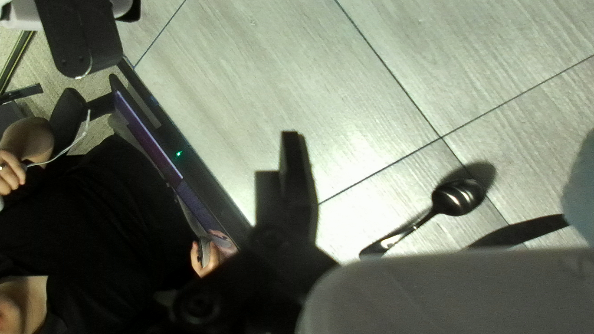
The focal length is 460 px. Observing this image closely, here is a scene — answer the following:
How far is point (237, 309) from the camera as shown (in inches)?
3.90

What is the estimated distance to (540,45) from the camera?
1.384ft

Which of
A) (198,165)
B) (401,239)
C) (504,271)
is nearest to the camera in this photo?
(504,271)

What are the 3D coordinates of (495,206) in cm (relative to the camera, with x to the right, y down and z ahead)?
(20.0, 4.0, 50.6)

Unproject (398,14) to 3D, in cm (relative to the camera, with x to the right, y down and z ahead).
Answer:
(9.7, -14.9, 46.2)

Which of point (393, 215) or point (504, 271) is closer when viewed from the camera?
point (504, 271)

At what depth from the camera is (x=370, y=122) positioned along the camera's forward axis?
0.528 meters

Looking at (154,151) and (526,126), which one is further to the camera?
(154,151)

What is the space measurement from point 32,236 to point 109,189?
147 mm

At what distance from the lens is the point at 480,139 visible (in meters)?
0.481

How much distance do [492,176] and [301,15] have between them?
0.257m

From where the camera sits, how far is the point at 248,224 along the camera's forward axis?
69.3cm

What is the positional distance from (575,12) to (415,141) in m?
0.180

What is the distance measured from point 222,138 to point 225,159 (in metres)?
0.033

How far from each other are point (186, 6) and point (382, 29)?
0.252 metres

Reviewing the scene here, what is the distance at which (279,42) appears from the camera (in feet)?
1.754

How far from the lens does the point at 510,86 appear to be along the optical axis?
449mm

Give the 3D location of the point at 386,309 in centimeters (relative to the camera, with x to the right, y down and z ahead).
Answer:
(1.4, 2.3, 7.8)

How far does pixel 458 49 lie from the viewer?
1.486 feet

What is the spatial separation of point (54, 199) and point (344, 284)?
2.642 ft

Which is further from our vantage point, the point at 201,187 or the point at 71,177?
the point at 71,177

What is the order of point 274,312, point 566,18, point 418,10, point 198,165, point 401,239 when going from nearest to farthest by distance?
point 274,312, point 566,18, point 418,10, point 401,239, point 198,165

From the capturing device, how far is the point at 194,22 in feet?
1.892
